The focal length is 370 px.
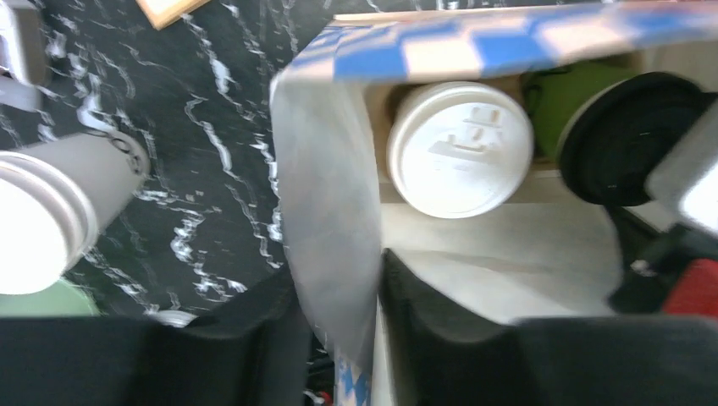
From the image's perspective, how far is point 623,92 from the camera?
0.22 metres

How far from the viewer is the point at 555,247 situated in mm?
256

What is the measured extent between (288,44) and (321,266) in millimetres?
254

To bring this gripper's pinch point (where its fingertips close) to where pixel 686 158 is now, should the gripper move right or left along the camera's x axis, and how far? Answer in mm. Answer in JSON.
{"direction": "right", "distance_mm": 99}

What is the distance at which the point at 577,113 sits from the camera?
0.23 m

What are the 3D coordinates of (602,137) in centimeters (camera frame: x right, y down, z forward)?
(15.2, -4.2, 22.1)

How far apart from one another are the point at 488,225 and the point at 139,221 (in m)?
0.34

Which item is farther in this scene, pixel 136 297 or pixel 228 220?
pixel 136 297

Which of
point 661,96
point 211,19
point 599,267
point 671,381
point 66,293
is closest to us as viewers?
point 671,381

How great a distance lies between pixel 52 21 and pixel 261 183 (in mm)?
213

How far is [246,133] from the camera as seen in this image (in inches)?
13.40

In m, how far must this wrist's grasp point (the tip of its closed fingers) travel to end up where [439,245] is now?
0.13

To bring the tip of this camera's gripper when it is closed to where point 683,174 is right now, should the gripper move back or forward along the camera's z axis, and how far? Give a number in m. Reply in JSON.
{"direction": "back", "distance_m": 0.049}

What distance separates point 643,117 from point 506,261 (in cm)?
11.8

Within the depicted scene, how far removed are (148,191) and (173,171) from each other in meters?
0.04

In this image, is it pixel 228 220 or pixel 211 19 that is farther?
pixel 228 220

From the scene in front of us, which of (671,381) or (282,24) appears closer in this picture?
(671,381)

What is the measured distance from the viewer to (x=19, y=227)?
0.22 m

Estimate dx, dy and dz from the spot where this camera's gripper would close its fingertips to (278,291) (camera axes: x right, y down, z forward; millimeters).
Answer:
(-16, 4, -57)

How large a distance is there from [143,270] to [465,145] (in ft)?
1.23

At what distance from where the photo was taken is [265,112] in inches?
13.07

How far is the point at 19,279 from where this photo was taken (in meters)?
0.23

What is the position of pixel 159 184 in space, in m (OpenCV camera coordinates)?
(-0.192, -0.022, 0.363)

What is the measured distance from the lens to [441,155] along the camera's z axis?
0.22m

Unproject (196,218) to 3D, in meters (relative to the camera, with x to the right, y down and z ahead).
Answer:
(-0.162, 0.013, 0.381)

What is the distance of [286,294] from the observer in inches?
3.56

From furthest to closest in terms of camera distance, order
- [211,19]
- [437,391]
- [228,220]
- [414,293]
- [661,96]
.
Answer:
[228,220] > [211,19] > [661,96] > [414,293] > [437,391]
